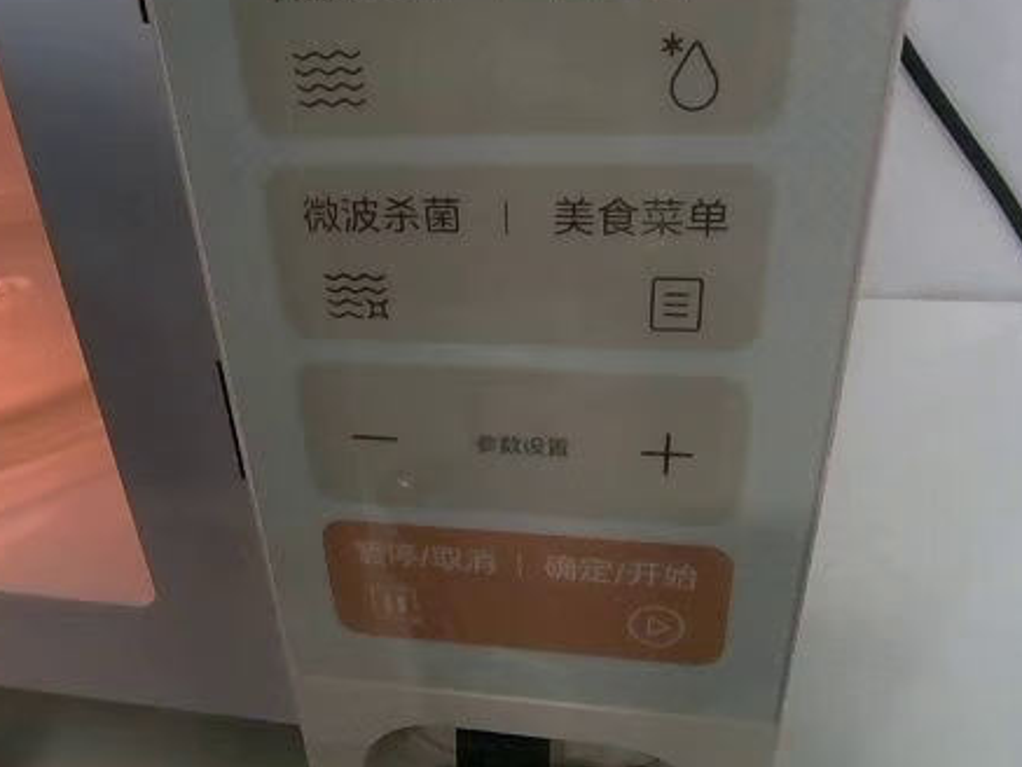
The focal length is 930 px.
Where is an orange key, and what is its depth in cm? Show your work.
Position in the image: (525, 595)
Opposite edges: (327, 579), (729, 607)
Apparent size = sqrt((729 - 327)^2 + (607 - 579)^2) = 403 px
True size: about 5.8 cm
Distance from the camera = focal length * true size / apparent size = 930 * 5.8 / 403 = 13.4 cm
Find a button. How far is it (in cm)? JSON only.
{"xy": [403, 751], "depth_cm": 14.9}
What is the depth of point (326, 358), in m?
0.115
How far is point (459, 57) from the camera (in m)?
0.098
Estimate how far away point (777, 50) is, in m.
0.091
